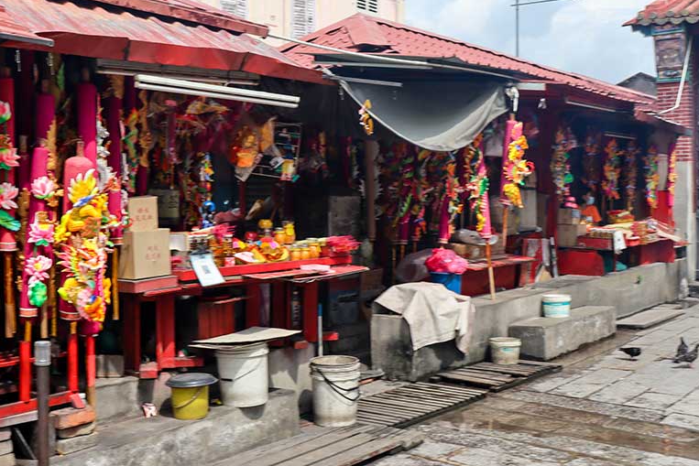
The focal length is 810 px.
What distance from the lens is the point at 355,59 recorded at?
907 centimetres

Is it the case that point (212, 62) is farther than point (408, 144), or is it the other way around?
point (408, 144)

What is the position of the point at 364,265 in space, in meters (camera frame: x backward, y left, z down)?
(-11.85, -0.21, 0.48)

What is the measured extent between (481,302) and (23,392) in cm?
706

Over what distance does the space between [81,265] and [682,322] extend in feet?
38.8

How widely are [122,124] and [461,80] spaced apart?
5.00m

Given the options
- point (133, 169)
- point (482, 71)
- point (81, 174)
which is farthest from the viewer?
point (482, 71)

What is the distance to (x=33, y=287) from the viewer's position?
19.3ft

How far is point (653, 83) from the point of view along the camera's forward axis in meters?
30.5

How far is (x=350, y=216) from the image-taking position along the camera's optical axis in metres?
11.2

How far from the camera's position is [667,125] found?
16753 mm

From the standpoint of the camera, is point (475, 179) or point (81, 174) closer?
point (81, 174)

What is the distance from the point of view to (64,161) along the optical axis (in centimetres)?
633

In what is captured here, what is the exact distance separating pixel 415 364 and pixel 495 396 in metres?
1.02

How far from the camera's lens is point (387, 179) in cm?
1171

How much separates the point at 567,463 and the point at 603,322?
20.1 ft

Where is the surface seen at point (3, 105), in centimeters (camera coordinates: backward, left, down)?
(-564, 247, -91)

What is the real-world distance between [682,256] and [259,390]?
525 inches

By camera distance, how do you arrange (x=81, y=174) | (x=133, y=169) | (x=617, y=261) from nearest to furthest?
(x=81, y=174) → (x=133, y=169) → (x=617, y=261)

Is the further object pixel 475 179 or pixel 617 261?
pixel 617 261

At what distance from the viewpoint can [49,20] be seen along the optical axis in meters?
5.94

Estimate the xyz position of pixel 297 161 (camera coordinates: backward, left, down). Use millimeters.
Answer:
(-9891, 643, -879)

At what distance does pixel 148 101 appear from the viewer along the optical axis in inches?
298
